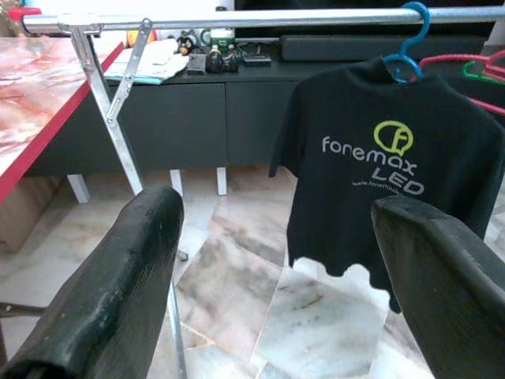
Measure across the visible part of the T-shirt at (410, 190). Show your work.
Real size: about 42.8 cm
Opposite edges: (277, 146), (489, 217)
Apparent size = sqrt((489 - 277)^2 + (217 - 146)^2) = 224 px
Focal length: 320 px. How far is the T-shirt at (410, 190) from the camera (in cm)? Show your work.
Depth = focal length * real size / apparent size = 320 * 42.8 / 224 = 61.1 cm
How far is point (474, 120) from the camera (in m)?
0.489
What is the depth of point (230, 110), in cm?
108.6
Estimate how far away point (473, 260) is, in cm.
6.4
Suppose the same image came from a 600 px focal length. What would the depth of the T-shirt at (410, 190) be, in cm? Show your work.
Depth = focal length * real size / apparent size = 600 * 42.8 / 224 = 114.6 cm
